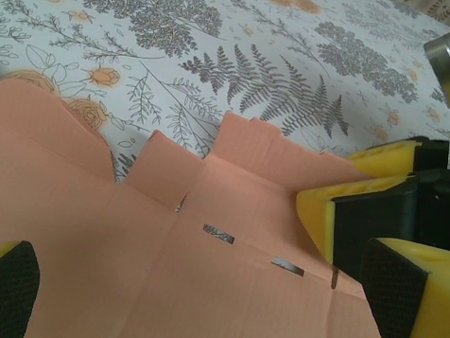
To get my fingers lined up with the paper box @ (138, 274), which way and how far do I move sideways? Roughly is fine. About 3 centimetres to the left.
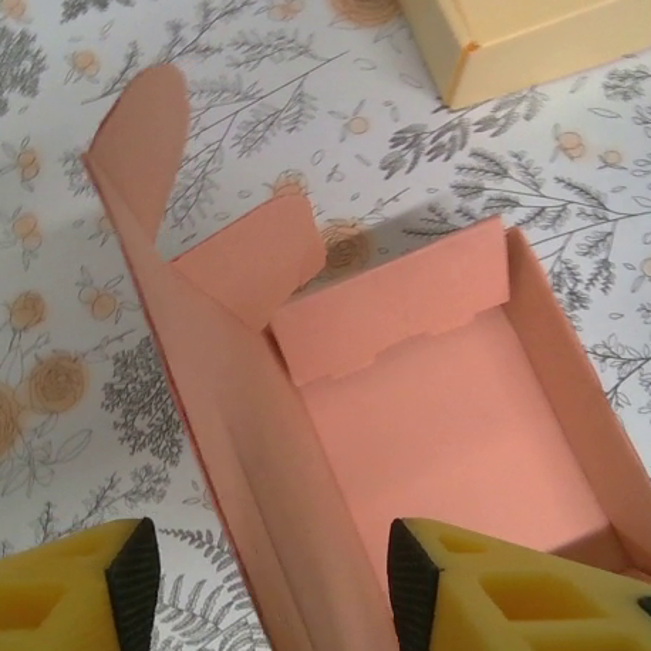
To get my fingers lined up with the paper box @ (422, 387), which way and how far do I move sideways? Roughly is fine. About 7 centimetres to the right.
